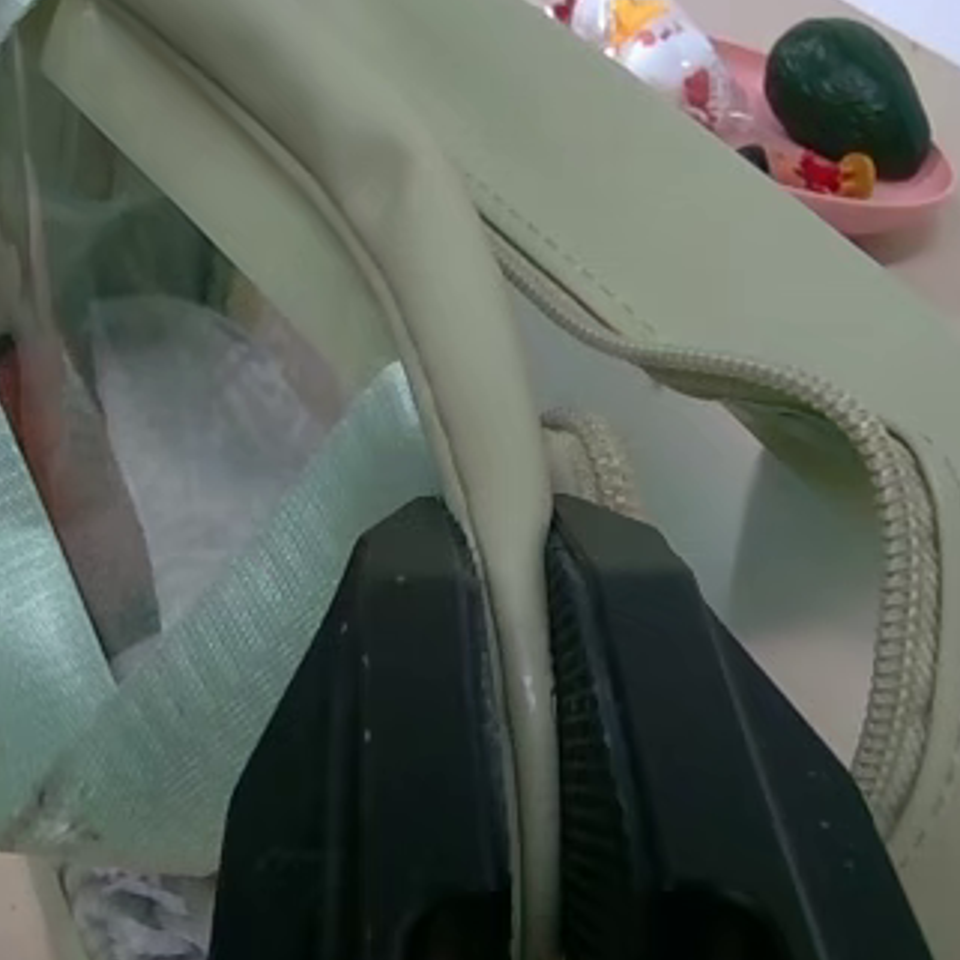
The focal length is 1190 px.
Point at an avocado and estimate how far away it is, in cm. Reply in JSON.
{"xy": [844, 97], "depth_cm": 53.4}
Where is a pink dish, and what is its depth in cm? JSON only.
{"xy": [895, 204], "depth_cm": 48.1}
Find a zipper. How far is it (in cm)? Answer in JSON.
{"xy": [889, 755], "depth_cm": 8.3}
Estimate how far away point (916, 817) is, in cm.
8.2
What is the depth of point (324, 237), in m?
0.118
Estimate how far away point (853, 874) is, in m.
0.062
